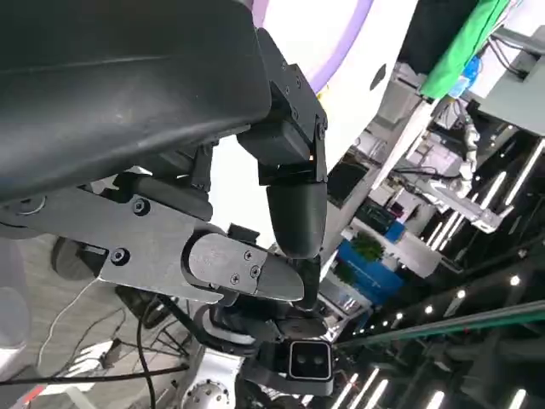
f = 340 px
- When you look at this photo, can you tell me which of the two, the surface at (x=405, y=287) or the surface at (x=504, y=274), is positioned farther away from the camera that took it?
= surface at (x=405, y=287)
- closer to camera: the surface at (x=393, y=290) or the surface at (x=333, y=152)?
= surface at (x=333, y=152)
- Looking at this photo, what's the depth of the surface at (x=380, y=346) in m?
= 5.01
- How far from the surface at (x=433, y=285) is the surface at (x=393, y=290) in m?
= 0.73
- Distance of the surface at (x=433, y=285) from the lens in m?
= 5.09
